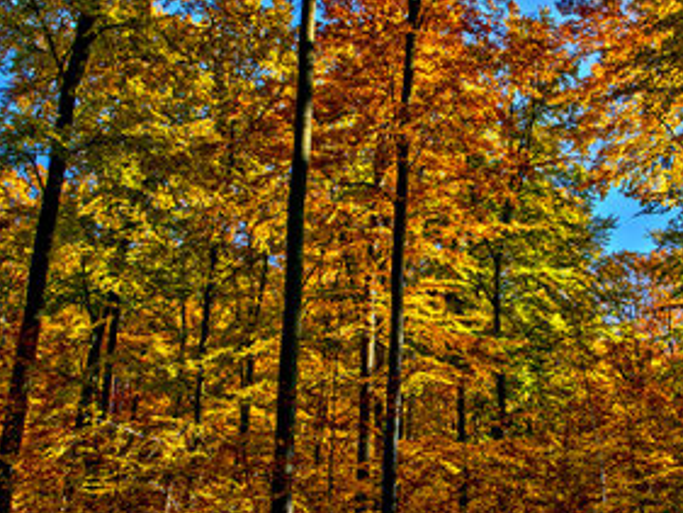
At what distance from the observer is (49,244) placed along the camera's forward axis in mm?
9692

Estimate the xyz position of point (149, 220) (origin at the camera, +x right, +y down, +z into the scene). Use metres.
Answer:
(-2.93, -0.58, 10.45)

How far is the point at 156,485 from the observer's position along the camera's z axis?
6964 mm

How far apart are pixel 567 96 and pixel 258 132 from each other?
18.2 feet

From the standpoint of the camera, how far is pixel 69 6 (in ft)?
32.7

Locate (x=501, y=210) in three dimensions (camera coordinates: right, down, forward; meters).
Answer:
(3.73, -1.06, 13.84)

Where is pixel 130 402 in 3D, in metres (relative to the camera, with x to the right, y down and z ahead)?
(-7.20, 5.12, 23.53)

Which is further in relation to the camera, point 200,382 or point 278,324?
point 200,382

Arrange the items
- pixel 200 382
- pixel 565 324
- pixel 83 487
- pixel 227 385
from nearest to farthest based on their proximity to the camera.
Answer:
pixel 83 487
pixel 565 324
pixel 200 382
pixel 227 385

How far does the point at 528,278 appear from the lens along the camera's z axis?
1389 cm

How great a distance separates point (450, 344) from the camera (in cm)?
1024

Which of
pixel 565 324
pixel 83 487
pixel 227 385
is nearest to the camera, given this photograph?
pixel 83 487

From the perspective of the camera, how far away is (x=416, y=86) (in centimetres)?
1042

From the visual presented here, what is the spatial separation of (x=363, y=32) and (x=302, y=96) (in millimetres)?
1824

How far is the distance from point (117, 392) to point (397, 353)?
56.2 feet

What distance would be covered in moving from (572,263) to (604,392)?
4.64m

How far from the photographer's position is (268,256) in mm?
14523

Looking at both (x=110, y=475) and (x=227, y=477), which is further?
(x=227, y=477)

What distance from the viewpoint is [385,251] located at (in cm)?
1145

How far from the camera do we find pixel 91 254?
43.3 feet

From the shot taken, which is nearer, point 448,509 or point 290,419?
point 290,419

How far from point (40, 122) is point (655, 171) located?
36.5 feet

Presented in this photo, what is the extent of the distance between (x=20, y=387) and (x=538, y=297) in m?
10.2
